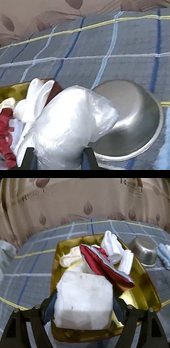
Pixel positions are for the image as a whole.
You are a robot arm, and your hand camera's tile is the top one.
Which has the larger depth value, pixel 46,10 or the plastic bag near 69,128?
pixel 46,10

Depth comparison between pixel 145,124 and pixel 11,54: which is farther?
pixel 11,54

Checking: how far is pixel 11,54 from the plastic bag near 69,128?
54.6 centimeters

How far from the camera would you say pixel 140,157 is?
21.9 centimeters

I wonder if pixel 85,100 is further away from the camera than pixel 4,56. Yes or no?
no

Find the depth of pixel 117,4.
45.7 centimeters

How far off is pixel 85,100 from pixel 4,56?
57.6 centimeters

